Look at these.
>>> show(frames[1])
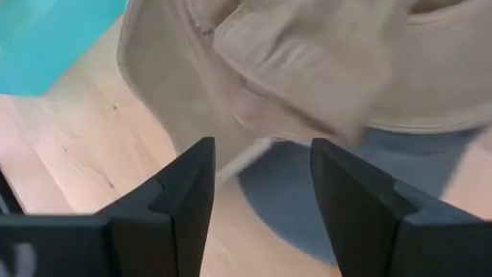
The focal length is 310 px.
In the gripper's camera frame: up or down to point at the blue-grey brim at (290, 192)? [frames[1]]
down
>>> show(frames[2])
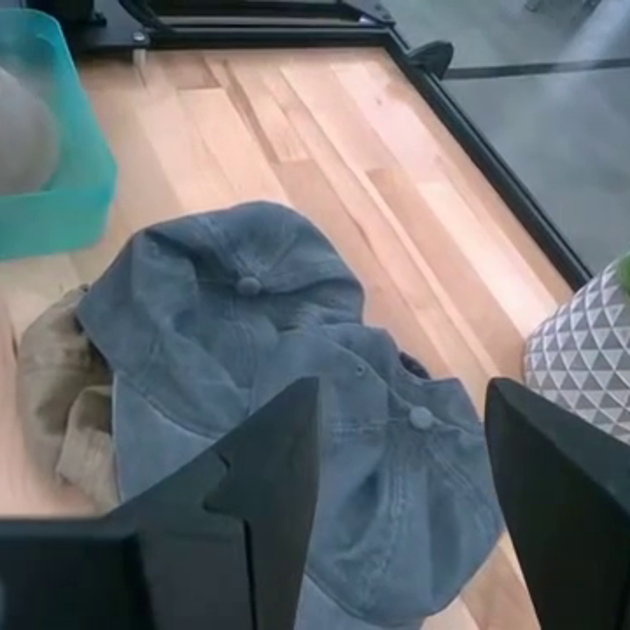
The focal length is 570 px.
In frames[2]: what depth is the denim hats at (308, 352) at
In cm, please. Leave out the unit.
33.0
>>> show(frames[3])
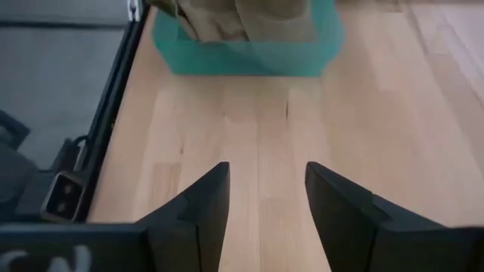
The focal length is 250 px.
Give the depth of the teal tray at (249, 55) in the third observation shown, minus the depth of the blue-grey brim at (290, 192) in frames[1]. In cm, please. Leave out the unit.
15.7
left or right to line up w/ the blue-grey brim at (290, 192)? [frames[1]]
right
